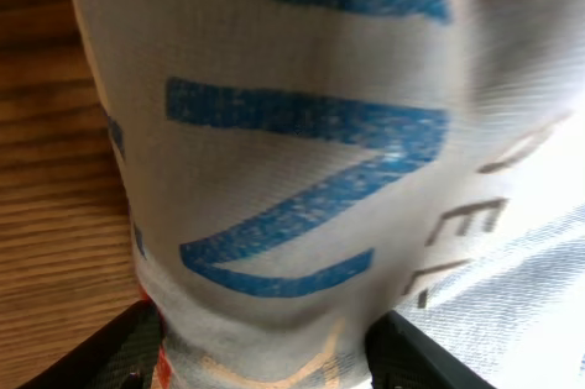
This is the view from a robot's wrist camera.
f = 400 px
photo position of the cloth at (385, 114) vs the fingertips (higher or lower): higher
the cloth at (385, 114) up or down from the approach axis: up
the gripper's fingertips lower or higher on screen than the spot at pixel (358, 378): higher
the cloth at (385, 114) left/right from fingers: right 2.6 centimetres
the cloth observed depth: 8.5 centimetres
